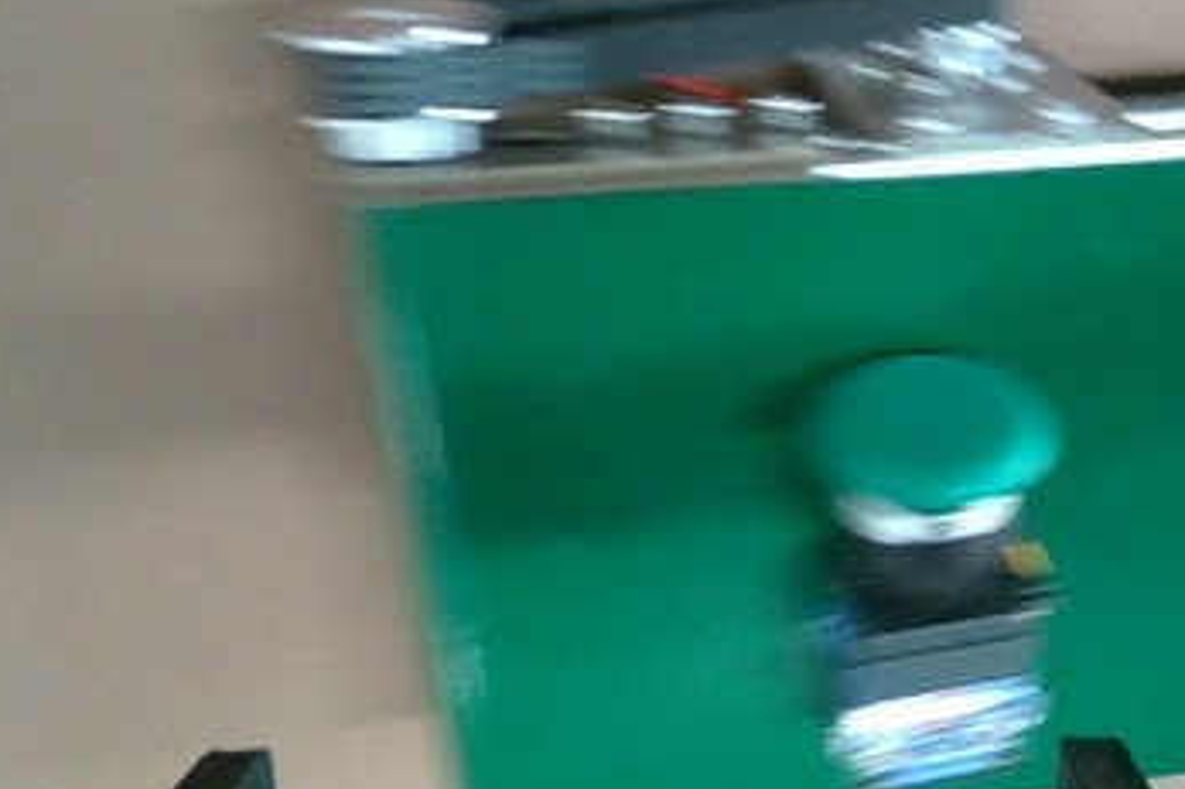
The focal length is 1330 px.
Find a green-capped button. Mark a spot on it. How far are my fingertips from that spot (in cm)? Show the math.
Where the fingertips would meet: at (675, 774), depth ≈ 16.4 cm
Green-capped button: at (927, 432), depth ≈ 23.6 cm
Ahead = object depth - fingertip depth = 23.6 - 16.4 = 7.2 cm
Right of the fingertips ≈ 4.0 cm
Down from the fingertips ≈ -3.4 cm
Distance = √(ahead² + right² + down²) = √(7.2² + 4.0² + (-3.4)²) = 8.9 cm
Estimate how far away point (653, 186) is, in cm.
21.5
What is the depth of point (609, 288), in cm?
22.2
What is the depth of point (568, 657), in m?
0.26
